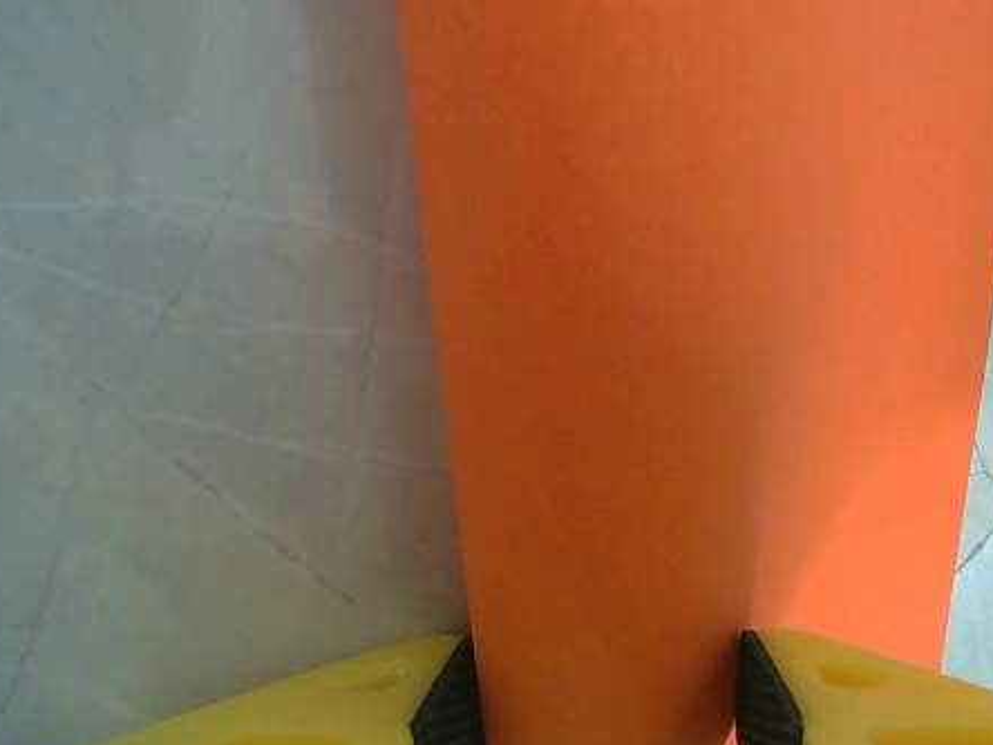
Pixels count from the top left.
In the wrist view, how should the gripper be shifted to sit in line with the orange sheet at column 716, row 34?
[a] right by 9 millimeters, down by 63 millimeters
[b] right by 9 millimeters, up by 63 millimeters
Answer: b
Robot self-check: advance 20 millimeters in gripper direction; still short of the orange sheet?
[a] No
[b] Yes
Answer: a
